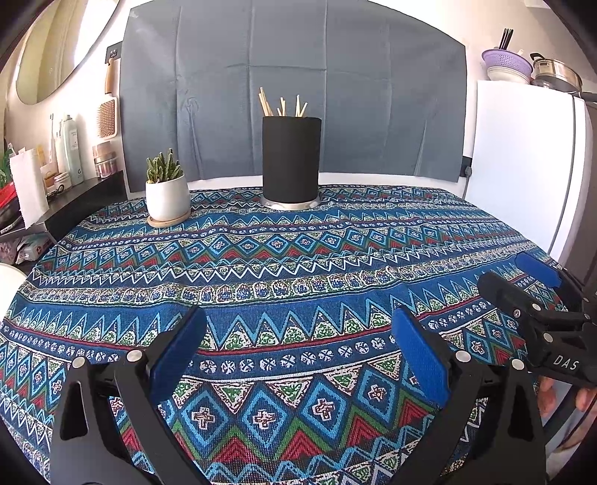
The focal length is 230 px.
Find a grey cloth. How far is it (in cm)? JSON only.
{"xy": [384, 80], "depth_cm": 52.1}
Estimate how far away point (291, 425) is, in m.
0.105
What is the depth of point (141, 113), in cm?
44.0
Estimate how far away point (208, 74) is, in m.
0.437
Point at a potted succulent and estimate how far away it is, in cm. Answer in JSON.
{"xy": [166, 189], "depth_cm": 30.6}
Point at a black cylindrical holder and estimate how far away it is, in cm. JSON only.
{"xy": [291, 138], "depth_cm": 34.8}
